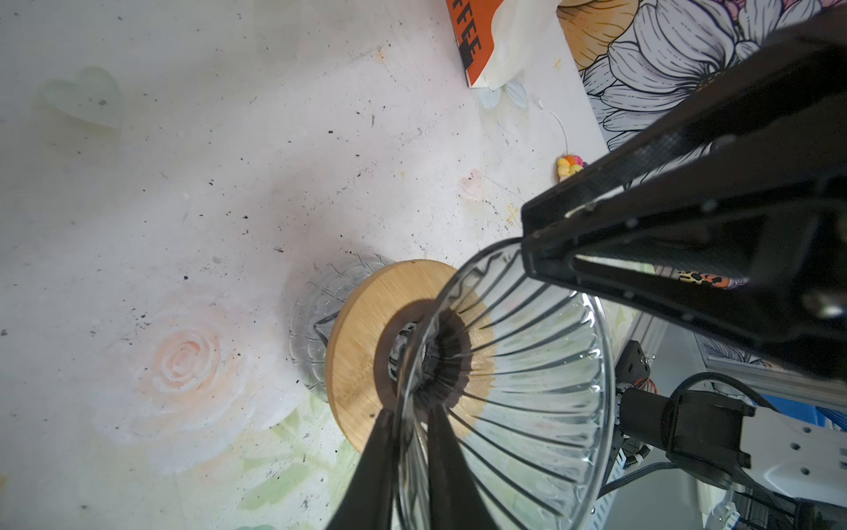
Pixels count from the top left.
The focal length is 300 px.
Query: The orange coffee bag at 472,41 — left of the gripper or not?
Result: No
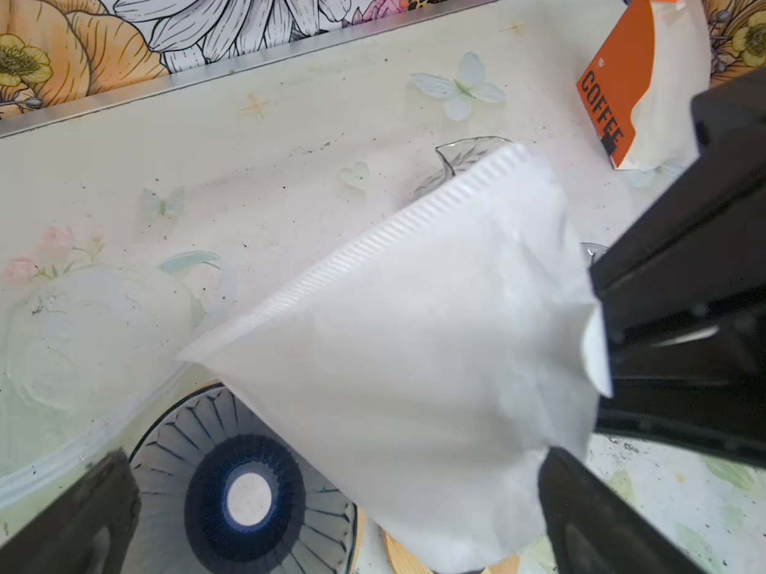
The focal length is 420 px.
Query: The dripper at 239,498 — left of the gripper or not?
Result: Yes
